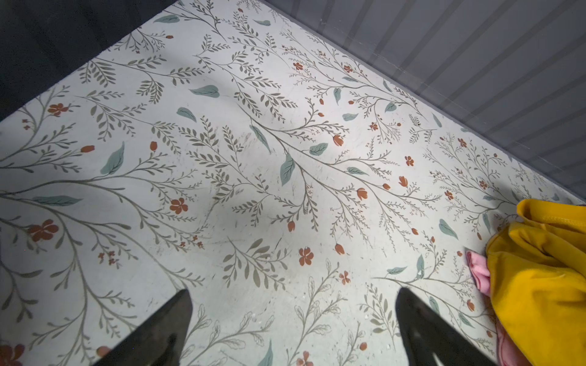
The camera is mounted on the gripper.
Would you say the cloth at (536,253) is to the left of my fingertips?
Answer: no
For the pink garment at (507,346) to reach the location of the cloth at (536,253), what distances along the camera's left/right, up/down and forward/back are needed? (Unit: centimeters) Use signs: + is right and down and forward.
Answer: 5.1, -9.2, 1.6
